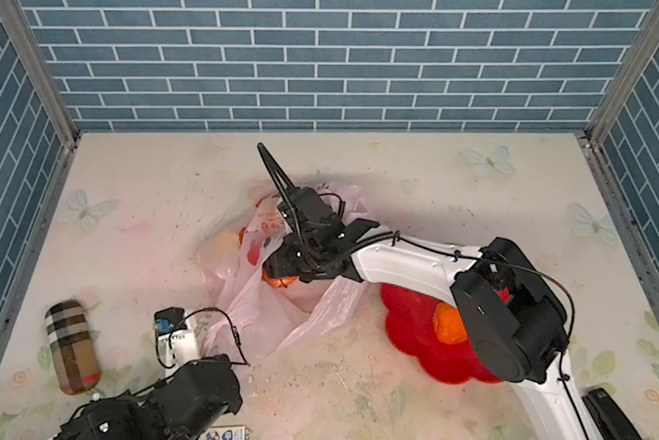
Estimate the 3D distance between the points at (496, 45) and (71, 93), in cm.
88.7
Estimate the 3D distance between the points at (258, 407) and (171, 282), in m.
0.28
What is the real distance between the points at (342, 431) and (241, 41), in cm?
71.9
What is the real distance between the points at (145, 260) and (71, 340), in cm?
19.9
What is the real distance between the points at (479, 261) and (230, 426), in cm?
47.3
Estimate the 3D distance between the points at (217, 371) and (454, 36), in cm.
78.3
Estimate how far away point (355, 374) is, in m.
0.89
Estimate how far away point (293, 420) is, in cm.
84.8
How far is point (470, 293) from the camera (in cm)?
55.8
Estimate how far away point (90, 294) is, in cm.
98.0
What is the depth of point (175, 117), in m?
1.25
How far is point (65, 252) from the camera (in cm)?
104.4
